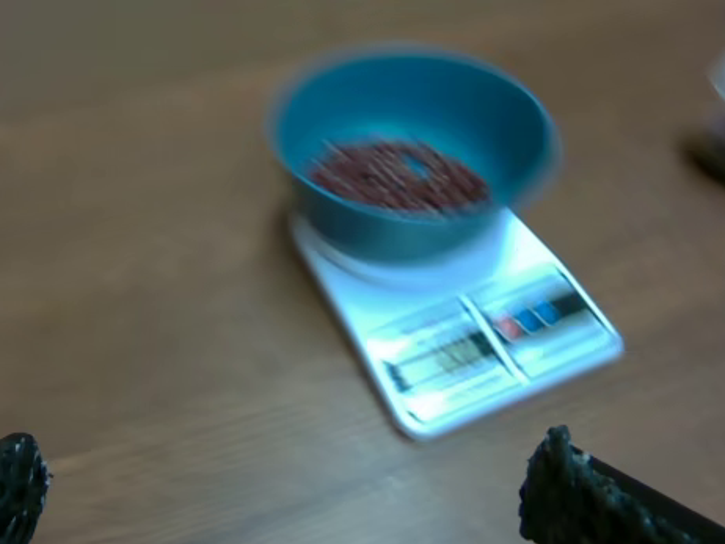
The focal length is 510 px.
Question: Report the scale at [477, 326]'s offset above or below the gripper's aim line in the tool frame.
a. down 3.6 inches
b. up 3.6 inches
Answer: a.

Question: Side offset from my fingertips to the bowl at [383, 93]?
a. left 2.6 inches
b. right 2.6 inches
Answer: b.

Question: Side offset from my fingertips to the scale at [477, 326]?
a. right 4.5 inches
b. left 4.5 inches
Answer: a.

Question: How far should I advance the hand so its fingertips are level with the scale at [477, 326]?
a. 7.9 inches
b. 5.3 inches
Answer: a.

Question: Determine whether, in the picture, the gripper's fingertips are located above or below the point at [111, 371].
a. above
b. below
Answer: b.

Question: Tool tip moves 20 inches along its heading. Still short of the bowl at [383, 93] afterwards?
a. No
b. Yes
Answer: a.

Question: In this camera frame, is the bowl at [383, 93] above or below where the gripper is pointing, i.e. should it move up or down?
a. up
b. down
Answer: a.

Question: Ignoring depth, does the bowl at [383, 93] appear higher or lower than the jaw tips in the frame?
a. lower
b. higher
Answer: b.

